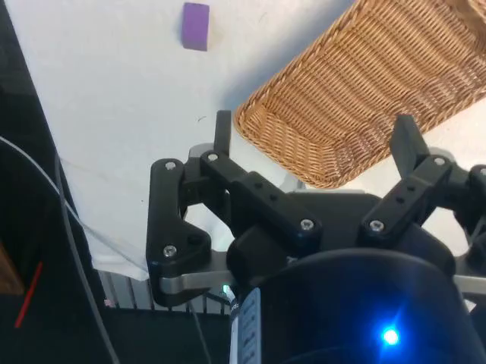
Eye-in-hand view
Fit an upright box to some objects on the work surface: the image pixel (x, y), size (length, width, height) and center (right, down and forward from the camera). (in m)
purple block: [195, 24]; [0.049, 0.029, 0.028]; [-0.055, -0.179, 0.546] m

